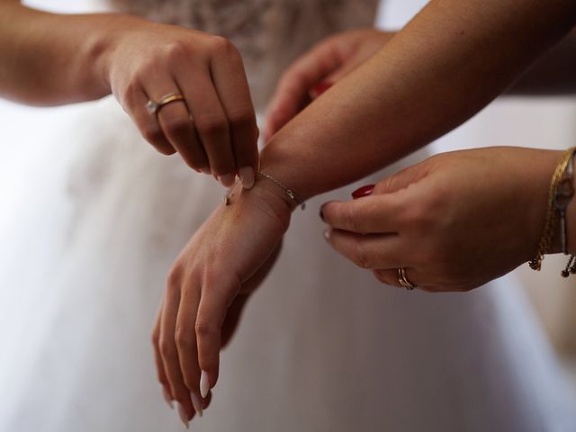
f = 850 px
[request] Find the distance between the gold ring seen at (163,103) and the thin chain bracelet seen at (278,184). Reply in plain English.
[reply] Straight-line distance, the gold ring seen at (163,103) to the thin chain bracelet seen at (278,184): 12.2 cm.
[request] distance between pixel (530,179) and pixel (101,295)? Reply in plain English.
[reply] The distance separating pixel (530,179) and pixel (101,295) is roughly 36.6 cm.
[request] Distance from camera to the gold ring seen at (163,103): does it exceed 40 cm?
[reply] yes
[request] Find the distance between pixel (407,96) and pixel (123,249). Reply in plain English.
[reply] The distance of pixel (407,96) from pixel (123,249) is about 28.8 cm.
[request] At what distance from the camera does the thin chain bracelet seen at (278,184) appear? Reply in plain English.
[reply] By my estimate, the thin chain bracelet seen at (278,184) is 60.0 cm from the camera.
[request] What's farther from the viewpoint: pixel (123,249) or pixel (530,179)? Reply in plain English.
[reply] Checking pixel (123,249) against pixel (530,179), the farther from the camera turns out to be pixel (123,249).
